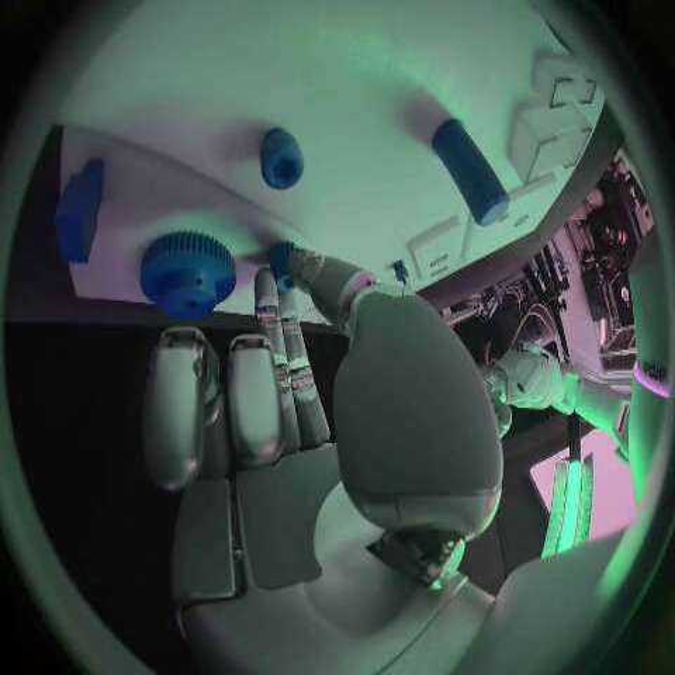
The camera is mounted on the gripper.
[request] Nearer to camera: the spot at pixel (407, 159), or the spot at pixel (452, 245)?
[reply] The spot at pixel (407, 159)
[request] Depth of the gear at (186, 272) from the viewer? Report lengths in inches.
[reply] 3.1in
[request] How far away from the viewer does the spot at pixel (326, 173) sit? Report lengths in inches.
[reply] 2.7in
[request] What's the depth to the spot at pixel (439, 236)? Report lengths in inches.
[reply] 5.7in
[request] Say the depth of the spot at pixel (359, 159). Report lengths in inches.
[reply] 2.6in
